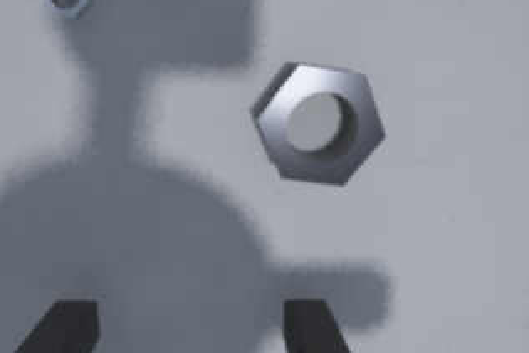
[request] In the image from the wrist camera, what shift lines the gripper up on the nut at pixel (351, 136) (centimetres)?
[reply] Right 3.9 centimeters and up 5.0 centimeters
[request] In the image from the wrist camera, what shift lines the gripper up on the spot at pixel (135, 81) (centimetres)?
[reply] Left 1.2 centimeters and up 6.2 centimeters
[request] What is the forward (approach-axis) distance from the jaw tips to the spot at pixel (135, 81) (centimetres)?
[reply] 0.6 centimeters
